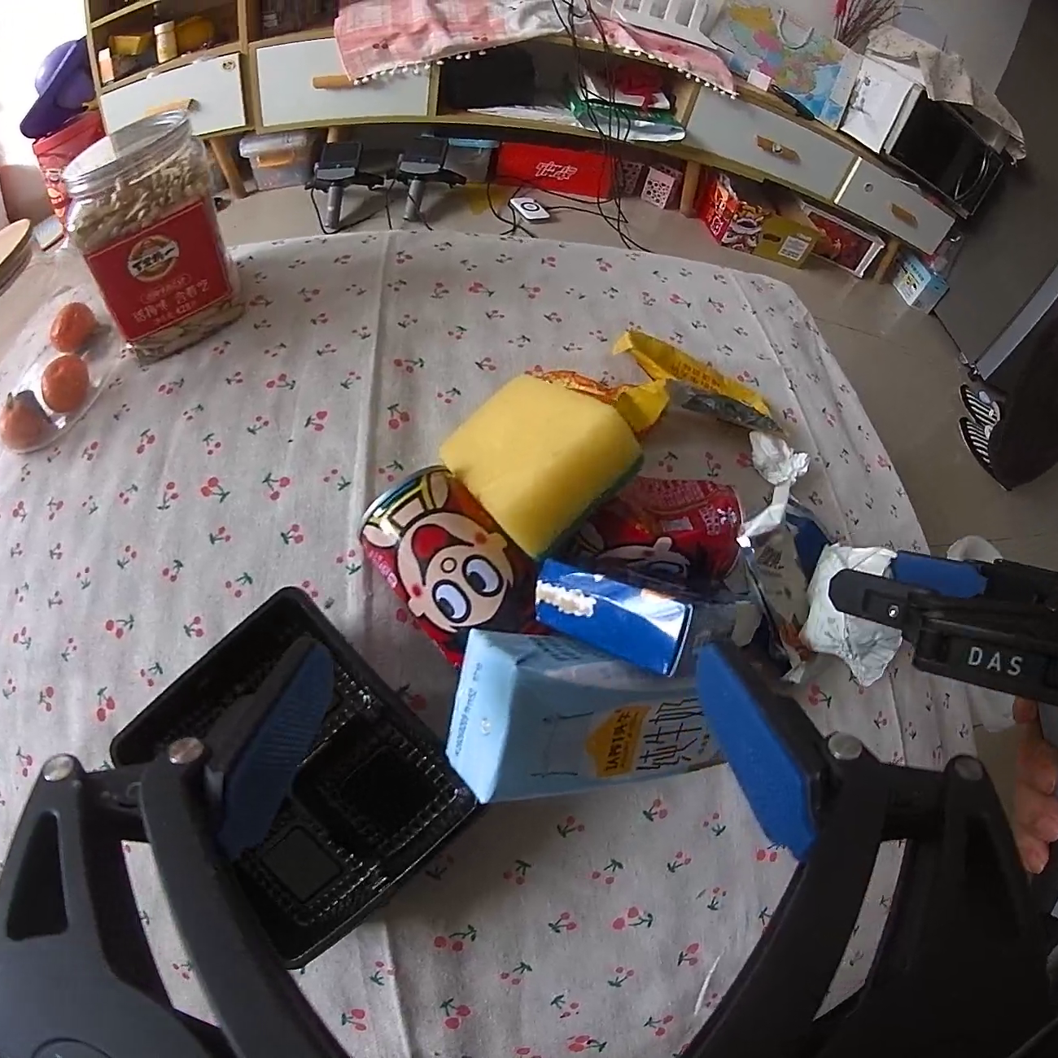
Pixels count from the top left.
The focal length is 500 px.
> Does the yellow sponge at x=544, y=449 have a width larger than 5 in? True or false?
false
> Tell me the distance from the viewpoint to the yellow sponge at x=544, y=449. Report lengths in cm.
18.0 cm
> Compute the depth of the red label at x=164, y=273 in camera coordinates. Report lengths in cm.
21.4 cm
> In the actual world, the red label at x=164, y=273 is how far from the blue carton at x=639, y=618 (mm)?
302 mm
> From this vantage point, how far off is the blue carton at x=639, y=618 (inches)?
5.7 in
